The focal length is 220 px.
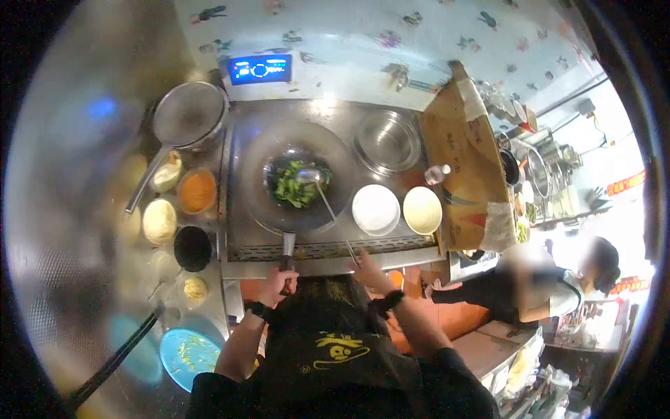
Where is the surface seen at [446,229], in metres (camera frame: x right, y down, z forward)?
(0.512, 0.082, 0.871)

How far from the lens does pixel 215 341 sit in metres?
0.62

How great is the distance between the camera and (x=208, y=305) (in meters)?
0.64

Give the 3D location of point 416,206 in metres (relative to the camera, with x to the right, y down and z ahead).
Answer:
(0.354, -0.021, 0.867)

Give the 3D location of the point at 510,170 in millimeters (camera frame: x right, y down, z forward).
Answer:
(869, -202, 767)

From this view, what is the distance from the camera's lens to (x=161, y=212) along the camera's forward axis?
0.62m

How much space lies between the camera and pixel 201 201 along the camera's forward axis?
0.69m

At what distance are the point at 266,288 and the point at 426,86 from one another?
3.296 feet

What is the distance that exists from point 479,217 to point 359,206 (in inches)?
21.43

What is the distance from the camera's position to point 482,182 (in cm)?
71.6

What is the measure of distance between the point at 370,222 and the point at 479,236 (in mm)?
525

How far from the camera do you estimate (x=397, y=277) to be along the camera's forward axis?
113.5 cm

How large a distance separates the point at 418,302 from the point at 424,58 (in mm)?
1803

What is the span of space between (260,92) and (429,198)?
866mm

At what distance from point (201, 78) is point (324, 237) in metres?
0.84

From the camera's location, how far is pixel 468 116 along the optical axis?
650 mm

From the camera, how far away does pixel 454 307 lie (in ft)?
5.21

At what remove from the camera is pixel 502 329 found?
1239mm
